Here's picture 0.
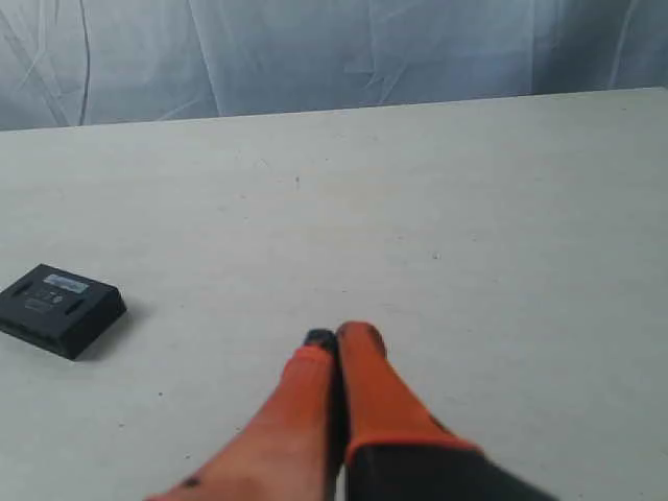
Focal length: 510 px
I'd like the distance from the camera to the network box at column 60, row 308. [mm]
About 364 mm.
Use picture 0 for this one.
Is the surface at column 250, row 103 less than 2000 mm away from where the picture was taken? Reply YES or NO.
YES
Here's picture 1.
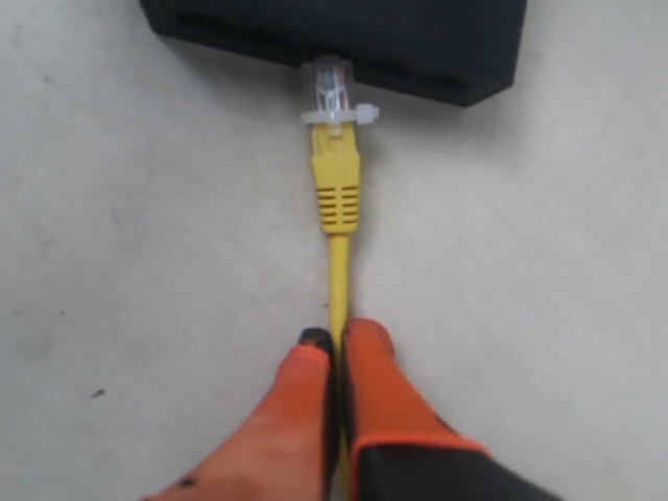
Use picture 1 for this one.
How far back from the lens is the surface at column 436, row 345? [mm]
Approximately 135 mm.
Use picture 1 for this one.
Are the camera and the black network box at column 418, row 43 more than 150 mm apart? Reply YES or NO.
NO
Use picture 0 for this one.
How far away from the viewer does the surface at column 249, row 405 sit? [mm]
Roughly 312 mm from the viewpoint.
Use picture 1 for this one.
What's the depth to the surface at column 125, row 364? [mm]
Approximately 122 mm.
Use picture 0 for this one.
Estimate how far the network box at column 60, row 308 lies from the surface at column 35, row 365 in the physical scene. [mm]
Estimated: 41 mm.
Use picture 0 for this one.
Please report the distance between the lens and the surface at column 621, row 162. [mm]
499 mm.
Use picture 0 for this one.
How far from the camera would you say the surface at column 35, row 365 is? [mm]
About 355 mm.
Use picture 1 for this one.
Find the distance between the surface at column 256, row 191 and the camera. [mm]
Its depth is about 127 mm.
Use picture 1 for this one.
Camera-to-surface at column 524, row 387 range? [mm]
139 mm.
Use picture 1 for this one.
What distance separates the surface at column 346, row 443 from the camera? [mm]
It's about 113 mm away.
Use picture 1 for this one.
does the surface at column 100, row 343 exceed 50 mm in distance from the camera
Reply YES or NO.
YES
